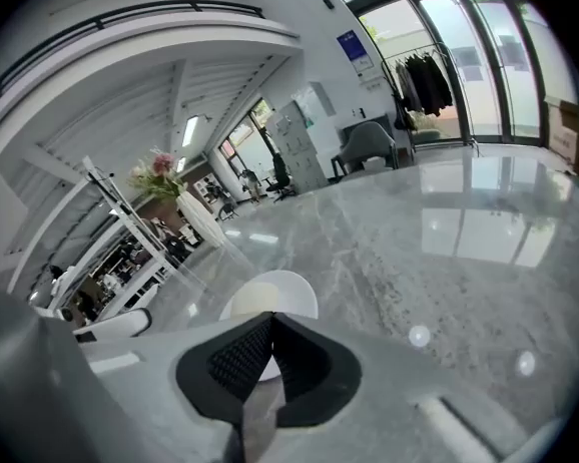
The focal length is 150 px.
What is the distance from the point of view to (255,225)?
0.481m

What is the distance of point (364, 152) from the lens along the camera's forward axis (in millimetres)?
1183

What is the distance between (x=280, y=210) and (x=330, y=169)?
2.612 meters

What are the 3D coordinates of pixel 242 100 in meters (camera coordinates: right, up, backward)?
(-1.082, 3.293, -3.030)

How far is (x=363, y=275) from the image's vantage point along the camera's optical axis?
175 mm

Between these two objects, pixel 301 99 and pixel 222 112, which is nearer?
pixel 301 99

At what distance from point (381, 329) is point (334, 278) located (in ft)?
0.281

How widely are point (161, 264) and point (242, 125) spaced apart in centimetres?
456.5

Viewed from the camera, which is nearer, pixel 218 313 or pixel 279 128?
pixel 218 313

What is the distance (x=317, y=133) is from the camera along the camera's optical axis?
2.377 metres

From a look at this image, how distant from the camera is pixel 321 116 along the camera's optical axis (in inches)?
89.56

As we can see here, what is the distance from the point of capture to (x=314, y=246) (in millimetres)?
265

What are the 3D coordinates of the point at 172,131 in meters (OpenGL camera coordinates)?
(-2.408, 2.172, -2.358)

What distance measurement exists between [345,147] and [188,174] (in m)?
5.391

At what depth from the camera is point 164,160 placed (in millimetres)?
337

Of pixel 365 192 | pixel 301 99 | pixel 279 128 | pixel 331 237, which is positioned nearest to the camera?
pixel 331 237

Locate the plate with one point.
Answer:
[299, 290]

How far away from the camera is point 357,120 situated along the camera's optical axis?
2209mm
